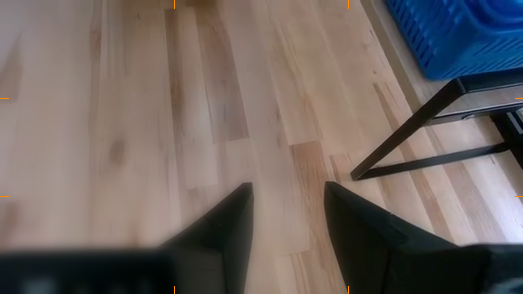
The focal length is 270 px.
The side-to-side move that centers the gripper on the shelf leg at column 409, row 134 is 0.093m to the right.
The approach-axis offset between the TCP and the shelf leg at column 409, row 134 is 0.090m.
